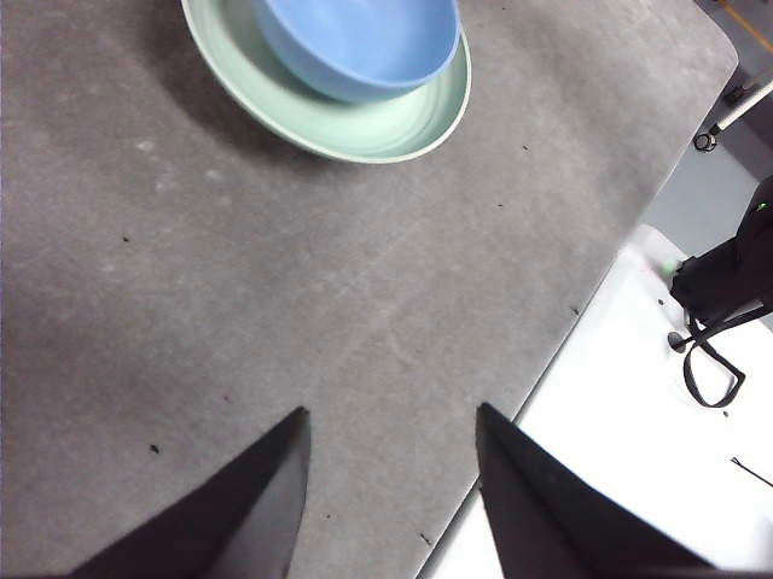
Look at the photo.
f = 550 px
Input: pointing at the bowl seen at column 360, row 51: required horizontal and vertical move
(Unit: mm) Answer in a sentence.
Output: Lining the jaws up with the bowl seen at column 360, row 51 requires a translation of 28 millimetres left and 95 millimetres up.
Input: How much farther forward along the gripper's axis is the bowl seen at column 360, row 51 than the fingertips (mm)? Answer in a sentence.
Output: The remaining forward travel before the fingers are even with the bowl seen at column 360, row 51 is 358 millimetres.
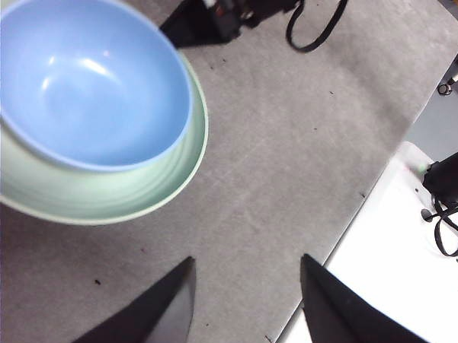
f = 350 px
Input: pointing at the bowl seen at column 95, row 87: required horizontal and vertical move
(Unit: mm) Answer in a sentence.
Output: Lining the jaws up with the bowl seen at column 95, row 87 requires a translation of 132 millimetres left and 43 millimetres up.
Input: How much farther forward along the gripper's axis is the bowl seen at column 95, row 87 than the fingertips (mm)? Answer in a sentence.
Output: The remaining forward travel before the fingers are even with the bowl seen at column 95, row 87 is 200 millimetres.
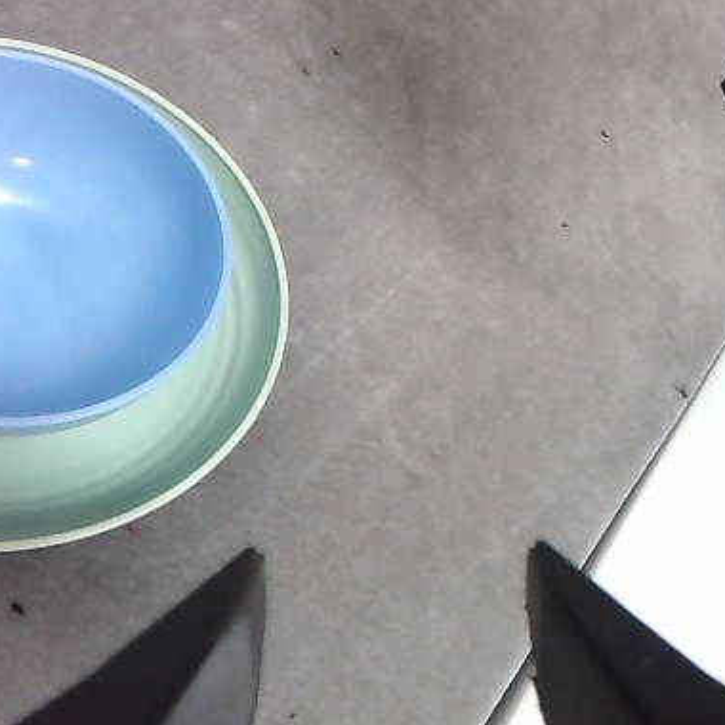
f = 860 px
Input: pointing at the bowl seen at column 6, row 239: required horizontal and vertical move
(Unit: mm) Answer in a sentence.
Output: Lining the jaws up with the bowl seen at column 6, row 239 requires a translation of 145 millimetres left and 2 millimetres up.
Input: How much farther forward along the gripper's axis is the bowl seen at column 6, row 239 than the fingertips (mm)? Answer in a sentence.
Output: The remaining forward travel before the fingers are even with the bowl seen at column 6, row 239 is 210 millimetres.
